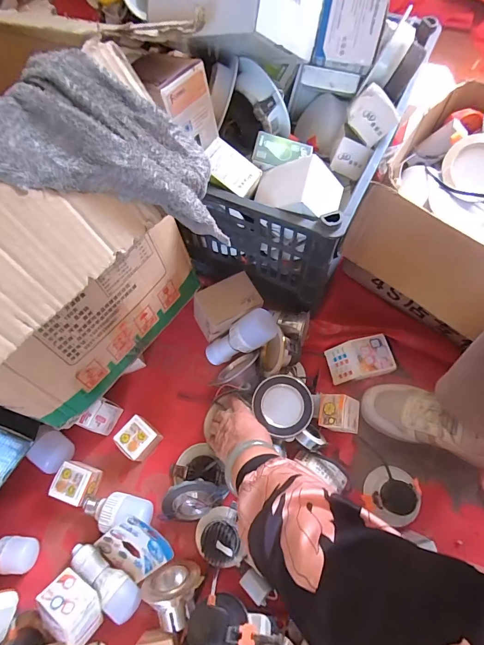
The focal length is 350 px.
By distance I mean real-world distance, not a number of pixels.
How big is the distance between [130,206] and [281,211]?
0.672 feet

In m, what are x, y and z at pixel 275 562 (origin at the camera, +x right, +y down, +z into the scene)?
(0.026, 0.188, 0.277)

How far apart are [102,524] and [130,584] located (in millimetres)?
95

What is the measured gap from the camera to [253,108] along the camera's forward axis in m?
0.54

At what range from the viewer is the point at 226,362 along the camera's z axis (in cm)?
65.8

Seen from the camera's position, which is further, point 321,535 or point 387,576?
point 321,535

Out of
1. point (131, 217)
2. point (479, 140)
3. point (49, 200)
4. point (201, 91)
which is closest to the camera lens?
point (49, 200)

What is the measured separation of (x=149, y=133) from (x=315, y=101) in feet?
1.44

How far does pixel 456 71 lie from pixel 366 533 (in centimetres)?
123.2

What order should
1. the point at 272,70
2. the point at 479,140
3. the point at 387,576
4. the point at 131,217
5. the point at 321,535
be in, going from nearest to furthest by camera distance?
the point at 387,576
the point at 321,535
the point at 131,217
the point at 479,140
the point at 272,70

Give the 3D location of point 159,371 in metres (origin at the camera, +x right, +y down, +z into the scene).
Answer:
(-0.161, 0.096, 0.688)

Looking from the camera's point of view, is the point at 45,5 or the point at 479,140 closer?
the point at 479,140

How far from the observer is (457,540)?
0.54m

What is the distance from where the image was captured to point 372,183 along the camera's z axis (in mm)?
492

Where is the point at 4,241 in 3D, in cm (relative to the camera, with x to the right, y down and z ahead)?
(-19.4, -6.7, 28.8)

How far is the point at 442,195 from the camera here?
546mm

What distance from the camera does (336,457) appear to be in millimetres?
581

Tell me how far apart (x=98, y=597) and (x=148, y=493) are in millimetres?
146

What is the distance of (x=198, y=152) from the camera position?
14.72 inches

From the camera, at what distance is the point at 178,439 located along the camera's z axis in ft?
2.04

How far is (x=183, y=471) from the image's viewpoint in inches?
23.23

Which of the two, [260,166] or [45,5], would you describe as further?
[45,5]

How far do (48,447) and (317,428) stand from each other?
0.44 m
